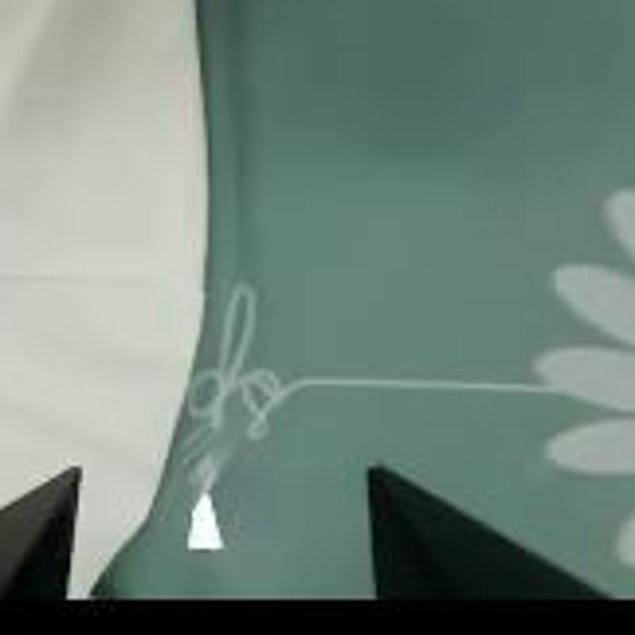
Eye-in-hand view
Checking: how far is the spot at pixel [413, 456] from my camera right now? ~232mm
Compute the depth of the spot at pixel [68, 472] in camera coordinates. ~186mm
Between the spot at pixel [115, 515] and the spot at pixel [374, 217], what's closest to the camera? The spot at pixel [374, 217]
